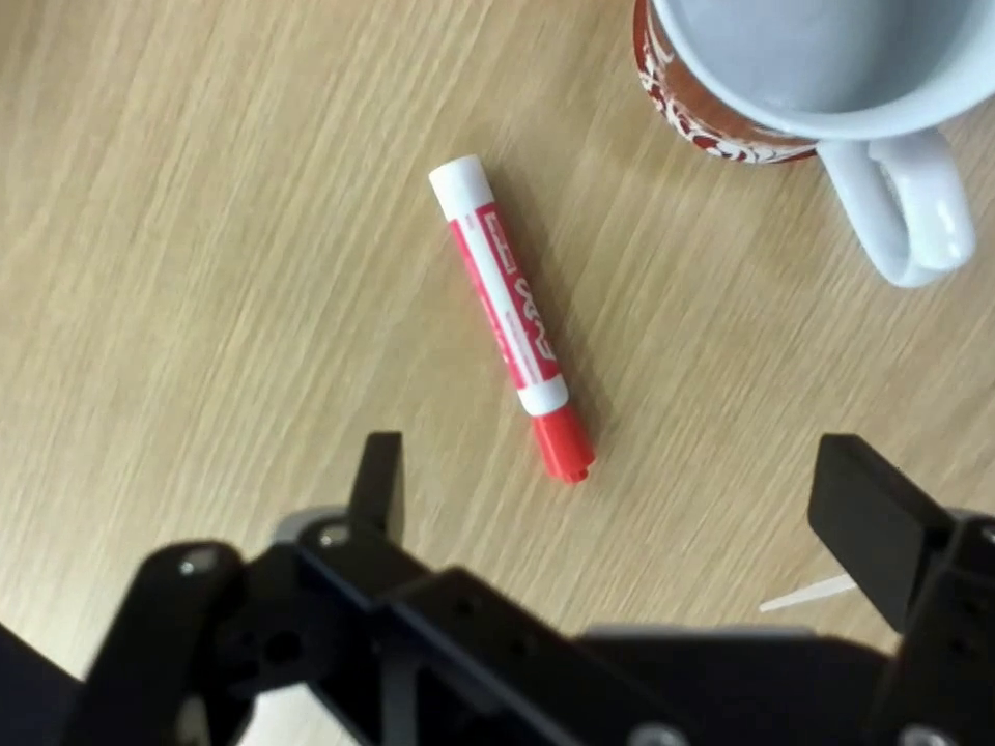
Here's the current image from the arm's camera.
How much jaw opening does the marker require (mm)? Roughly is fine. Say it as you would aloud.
seventeen millimetres
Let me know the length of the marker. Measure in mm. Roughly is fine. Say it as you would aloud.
one hundred nineteen millimetres
